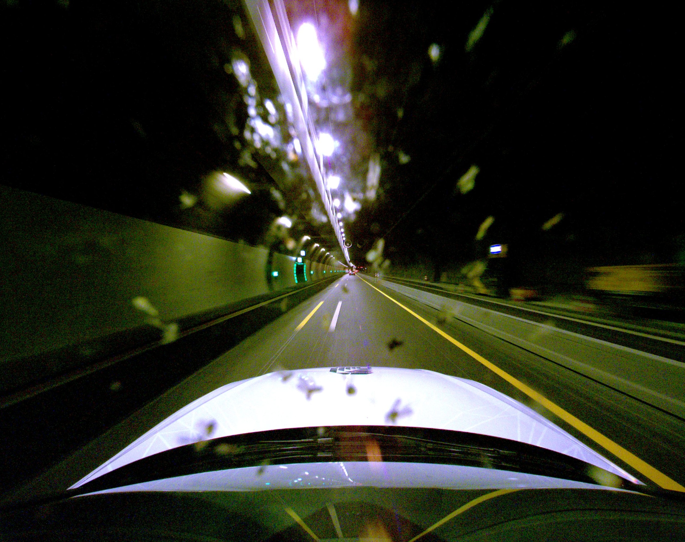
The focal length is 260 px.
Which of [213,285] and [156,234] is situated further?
[213,285]

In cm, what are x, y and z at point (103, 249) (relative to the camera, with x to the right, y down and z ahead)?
(-600, -47, 630)

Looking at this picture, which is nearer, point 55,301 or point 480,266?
point 55,301

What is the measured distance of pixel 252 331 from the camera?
647 cm

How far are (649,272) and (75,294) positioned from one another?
14.7m

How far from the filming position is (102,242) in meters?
6.26

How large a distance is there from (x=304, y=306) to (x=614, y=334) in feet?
31.2

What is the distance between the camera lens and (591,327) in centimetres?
647

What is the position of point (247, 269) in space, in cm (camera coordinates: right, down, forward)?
(-596, 0, 1532)

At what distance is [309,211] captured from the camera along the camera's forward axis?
15954mm

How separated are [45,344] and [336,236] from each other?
2456cm

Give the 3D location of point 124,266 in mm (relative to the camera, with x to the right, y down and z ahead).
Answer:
(-6014, -70, 6926)

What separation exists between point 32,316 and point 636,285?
14813 mm

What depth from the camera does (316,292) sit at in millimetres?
18169

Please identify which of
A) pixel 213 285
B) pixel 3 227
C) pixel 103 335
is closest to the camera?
pixel 3 227

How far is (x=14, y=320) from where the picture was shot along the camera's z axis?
15.1 ft

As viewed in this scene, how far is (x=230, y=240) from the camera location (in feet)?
41.5

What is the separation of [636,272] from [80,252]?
48.2 feet

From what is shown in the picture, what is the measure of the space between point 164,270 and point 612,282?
14.6m

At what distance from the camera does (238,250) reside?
1378 centimetres

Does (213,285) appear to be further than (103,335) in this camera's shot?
Yes

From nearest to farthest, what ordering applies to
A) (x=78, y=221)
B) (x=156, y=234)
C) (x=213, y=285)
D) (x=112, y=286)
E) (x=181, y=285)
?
(x=78, y=221)
(x=112, y=286)
(x=156, y=234)
(x=181, y=285)
(x=213, y=285)

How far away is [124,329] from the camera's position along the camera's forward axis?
6.60 metres
